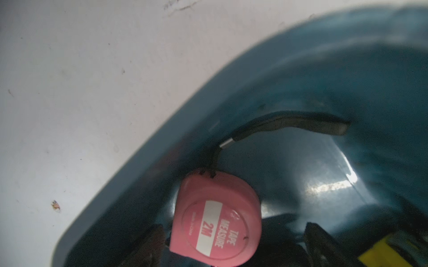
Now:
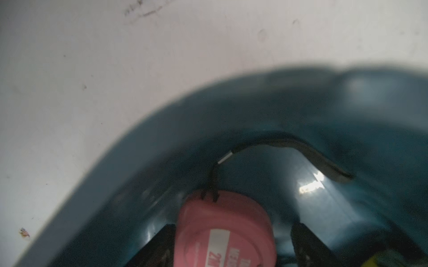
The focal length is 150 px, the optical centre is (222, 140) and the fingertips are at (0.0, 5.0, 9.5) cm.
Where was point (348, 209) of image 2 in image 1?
[362, 192]
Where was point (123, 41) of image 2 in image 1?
[160, 32]
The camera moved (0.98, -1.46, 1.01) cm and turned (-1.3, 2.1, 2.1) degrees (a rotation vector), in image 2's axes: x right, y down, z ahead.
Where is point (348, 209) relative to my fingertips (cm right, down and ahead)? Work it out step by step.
Match in image 1: (362, 192)
Lens distortion: small
Without the rotation = (362, 192) rotated by (1.3, -2.1, -2.1) degrees = (353, 182)
Parallax in y = 182 - 209 = -27 px
Pixels from centre = 182 - 140 = 42 px
Depth = (focal length × move down - pixels from centre × move ahead) / parallax = (150 × (-1.46) - 42 × 1.01) / (-27) = (-219 - 42.42) / (-27) = -261.42 / (-27) = 9.7 cm
Right of the camera ≈ 8.1 cm
Down from the camera ≈ 4.2 cm
From the fingertips = (right, down, depth) - fingertips = (8.1, 4.2, 9.7) - (0.0, 5.0, 9.5) = (8.1, -0.8, 0.2) cm
Between the fingers? no
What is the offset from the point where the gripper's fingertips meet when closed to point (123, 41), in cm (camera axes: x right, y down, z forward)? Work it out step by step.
Match in image 1: (160, 32)
Lens distortion: small
Without the rotation = (160, 32) rotated by (1.3, -2.1, -2.1) degrees = (148, 27)
Parallax in x = 148 - 123 = 25 px
Pixels from centre = 148 - 222 = -74 px
Depth = (focal length × move right - pixels from centre × move ahead) / parallax = (150 × 0.98 - (-74) × 1.01) / 25 = (147 - (-74.74)) / 25 = 221.74 / 25 = 8.9 cm
Right of the camera ≈ -5.9 cm
Down from the camera ≈ -5.5 cm
From the fingertips = (right, down, depth) - fingertips = (-5.9, -5.5, 8.9) - (0.0, 5.0, 9.5) = (-5.9, -10.5, -0.6) cm
Between the fingers? no
